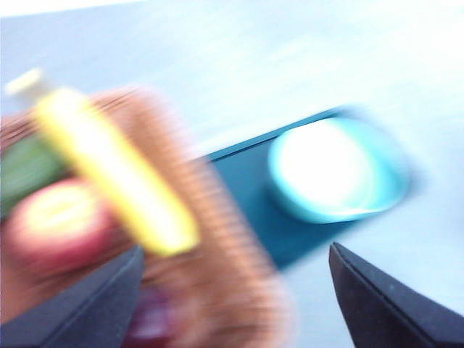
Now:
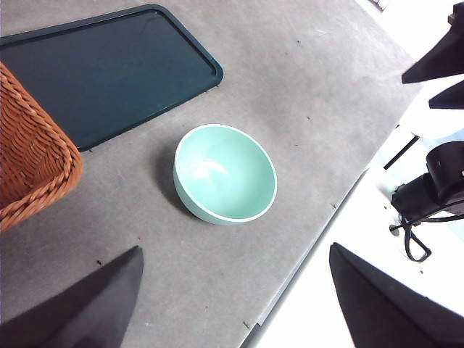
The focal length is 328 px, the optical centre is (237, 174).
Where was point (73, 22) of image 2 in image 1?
[267, 134]
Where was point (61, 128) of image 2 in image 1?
[258, 252]
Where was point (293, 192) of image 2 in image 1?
out of view
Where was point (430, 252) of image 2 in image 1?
out of view
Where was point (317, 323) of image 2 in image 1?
out of view
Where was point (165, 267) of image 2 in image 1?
out of view
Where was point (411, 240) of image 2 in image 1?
out of view
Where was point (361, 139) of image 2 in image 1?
out of view
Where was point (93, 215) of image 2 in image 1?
out of view
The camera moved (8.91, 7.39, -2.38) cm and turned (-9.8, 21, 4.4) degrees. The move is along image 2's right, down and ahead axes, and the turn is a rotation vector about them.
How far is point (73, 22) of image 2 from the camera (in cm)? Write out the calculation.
Match in image 1: (267, 134)
Lens distortion: small
Corrected for the turn = (267, 134) rotated by (9.8, -21, -4.4) degrees = (137, 75)
Disparity in x = 137 - 73 = 64 px
Pixels from centre = 137 - 237 = -100 px
Depth = (focal length * move right - pixels from centre * move ahead) / disparity = (328 * 8.91 - (-100) * (-2.38)) / 64 = (2922.48 - 238) / 64 = 2684.48 / 64 = 41.9 cm
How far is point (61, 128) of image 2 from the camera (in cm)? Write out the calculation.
Match in image 1: (258, 252)
Lens distortion: small
Corrected for the turn = (258, 252) rotated by (9.8, -21, -4.4) degrees = (139, 199)
Disparity in x = 139 - 61 = 78 px
Pixels from centre = 139 - 237 = -98 px
Depth = (focal length * move right - pixels from centre * move ahead) / disparity = (328 * 8.91 - (-98) * (-2.38)) / 78 = (2922.48 - 233.24) / 78 = 2689.24 / 78 = 34.5 cm
